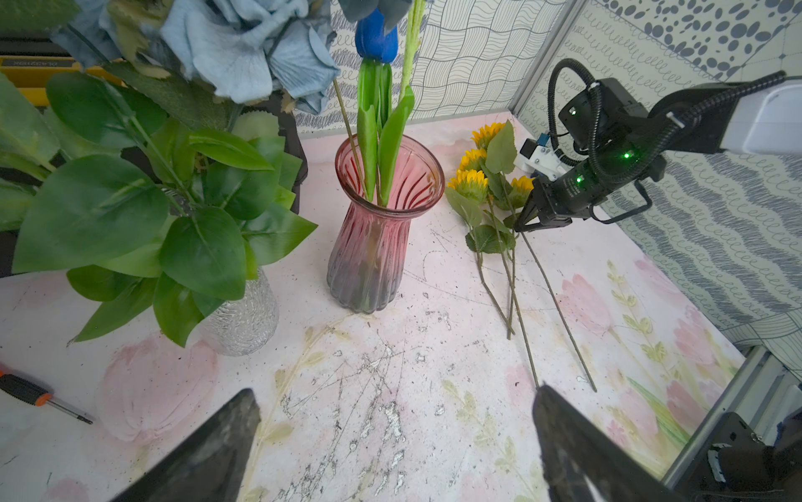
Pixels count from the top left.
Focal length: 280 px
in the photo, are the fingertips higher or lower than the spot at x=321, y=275 lower
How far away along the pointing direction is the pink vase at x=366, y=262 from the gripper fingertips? 20.5 centimetres
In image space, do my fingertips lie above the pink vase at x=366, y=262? no
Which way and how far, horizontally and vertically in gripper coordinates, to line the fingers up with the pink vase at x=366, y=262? 3.2 centimetres to the left and 6.8 centimetres down
